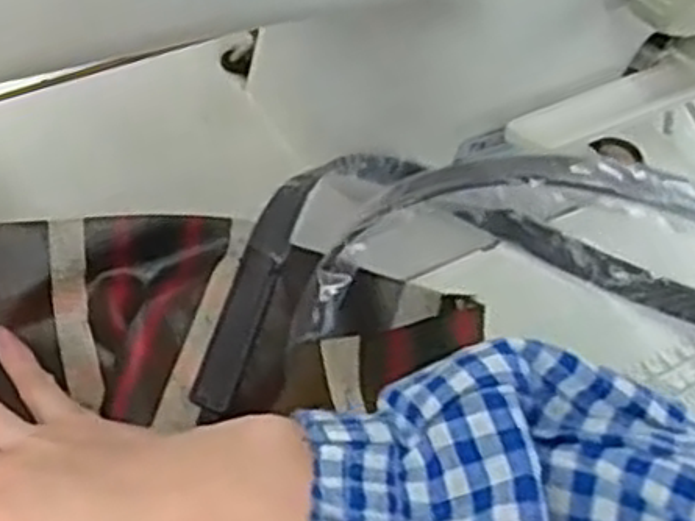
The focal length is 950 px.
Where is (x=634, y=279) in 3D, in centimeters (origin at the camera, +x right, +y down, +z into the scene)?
(11.7, 0.5, 48.8)

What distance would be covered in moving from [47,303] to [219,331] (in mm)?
74

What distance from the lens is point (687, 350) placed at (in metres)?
0.487

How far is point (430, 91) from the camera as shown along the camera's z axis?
1.464ft

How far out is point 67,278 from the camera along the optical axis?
1.279 ft

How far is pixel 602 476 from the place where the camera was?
288 millimetres

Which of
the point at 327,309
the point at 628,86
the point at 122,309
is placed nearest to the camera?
the point at 327,309

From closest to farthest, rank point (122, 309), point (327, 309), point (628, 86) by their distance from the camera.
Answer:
point (327, 309)
point (122, 309)
point (628, 86)

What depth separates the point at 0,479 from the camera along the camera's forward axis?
0.999 feet

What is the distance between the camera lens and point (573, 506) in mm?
280

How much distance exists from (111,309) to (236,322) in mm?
53

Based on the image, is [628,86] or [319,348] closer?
[319,348]

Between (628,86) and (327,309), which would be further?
(628,86)

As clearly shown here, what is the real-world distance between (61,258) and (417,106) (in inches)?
6.89

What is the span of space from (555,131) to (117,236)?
18.9 cm

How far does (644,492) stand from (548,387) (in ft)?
0.124

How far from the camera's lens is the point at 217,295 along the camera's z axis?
0.383 metres

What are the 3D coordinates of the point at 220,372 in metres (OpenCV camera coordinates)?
(-0.049, 0.042, 0.372)

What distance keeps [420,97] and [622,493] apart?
0.698ft

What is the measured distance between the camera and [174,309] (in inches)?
14.90

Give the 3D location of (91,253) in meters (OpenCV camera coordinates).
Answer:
(-0.104, -0.001, 0.390)

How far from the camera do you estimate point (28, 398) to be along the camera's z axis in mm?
355
